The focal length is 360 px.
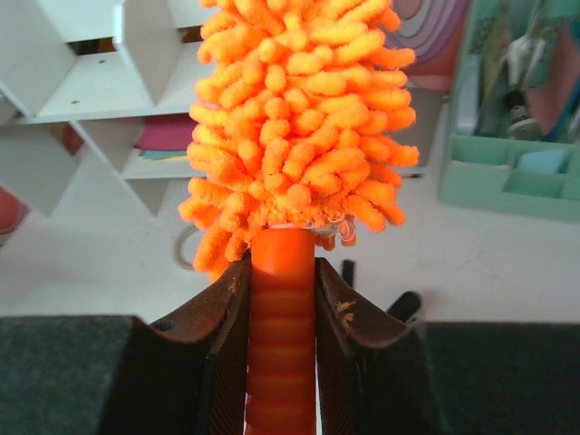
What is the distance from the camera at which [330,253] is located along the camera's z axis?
574 millimetres

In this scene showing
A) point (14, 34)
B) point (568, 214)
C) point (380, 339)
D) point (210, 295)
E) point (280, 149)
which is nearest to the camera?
point (380, 339)

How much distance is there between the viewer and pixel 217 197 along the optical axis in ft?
0.424

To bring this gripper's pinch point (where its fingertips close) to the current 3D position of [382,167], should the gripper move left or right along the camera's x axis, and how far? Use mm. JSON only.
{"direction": "right", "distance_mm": 37}

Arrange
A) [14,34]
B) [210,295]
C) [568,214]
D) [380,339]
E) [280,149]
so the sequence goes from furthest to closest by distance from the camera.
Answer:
[568,214]
[14,34]
[280,149]
[210,295]
[380,339]

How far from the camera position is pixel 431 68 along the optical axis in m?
0.756

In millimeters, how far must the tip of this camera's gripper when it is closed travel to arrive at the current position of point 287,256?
28

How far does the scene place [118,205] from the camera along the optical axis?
72.1 centimetres

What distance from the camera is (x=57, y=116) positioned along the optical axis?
0.488m

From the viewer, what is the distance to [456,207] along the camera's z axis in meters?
0.580

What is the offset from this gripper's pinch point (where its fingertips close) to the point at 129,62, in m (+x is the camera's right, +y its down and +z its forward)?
(-0.181, -0.199, 0.256)

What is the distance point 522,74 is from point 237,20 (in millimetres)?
555

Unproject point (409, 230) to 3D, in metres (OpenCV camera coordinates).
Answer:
(0.192, 0.015, 0.573)

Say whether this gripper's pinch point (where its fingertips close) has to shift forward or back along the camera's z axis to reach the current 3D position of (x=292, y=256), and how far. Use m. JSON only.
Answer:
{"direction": "back", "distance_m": 0.027}

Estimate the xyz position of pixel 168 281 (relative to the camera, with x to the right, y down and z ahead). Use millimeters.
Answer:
(-202, 100, 599)

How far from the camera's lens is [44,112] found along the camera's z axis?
1.620 ft

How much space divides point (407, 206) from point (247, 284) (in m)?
0.527

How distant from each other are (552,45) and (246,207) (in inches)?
26.77

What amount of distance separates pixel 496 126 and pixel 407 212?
0.190 metres

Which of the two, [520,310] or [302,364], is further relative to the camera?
[520,310]

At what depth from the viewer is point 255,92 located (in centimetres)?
13.0

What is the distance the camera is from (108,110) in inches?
18.55

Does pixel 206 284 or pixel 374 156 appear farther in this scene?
pixel 206 284

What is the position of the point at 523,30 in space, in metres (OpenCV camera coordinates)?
(0.353, -0.288, 0.536)

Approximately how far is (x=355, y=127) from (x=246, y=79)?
0.139 ft

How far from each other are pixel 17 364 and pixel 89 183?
2.804 ft

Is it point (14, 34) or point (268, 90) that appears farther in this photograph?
point (14, 34)
